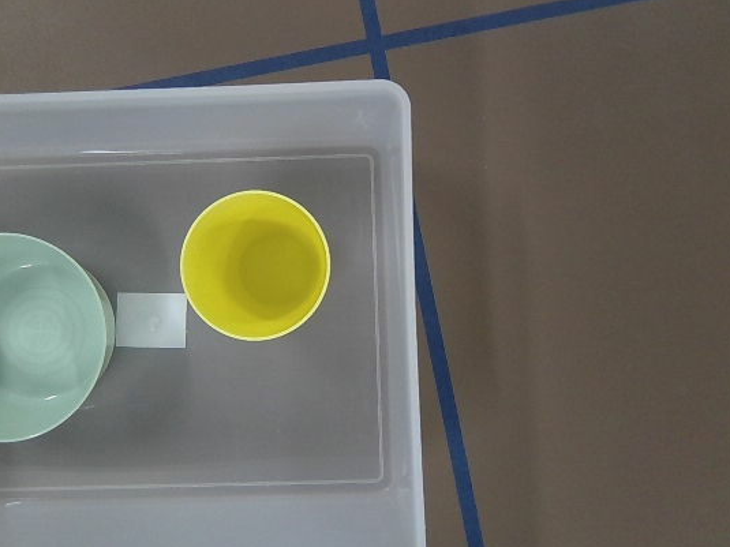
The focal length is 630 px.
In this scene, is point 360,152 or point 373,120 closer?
point 373,120

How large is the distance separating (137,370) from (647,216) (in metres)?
0.337

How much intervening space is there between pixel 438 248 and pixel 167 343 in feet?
0.598

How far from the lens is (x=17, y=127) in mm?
344

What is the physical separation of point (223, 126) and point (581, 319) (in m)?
0.248

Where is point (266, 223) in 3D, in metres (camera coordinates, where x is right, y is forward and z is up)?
(-0.059, 0.381, 0.031)

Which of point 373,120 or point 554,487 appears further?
point 554,487

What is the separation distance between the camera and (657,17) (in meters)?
0.406

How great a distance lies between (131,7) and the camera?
1.326ft

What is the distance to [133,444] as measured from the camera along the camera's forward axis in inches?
15.71

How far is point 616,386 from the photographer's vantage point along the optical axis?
1.319 feet

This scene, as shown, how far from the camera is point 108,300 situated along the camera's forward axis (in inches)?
15.39

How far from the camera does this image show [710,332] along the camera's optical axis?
1.322ft

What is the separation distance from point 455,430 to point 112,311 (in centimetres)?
22.9

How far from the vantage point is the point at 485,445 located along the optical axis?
401mm

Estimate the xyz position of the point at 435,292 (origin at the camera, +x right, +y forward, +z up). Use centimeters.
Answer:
(4.5, 40.2, -1.2)

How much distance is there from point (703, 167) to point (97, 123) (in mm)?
365

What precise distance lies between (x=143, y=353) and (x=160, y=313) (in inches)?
1.10

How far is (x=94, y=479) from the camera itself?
1.308 ft

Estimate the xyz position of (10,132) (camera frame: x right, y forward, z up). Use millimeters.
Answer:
(-201, 352, 80)
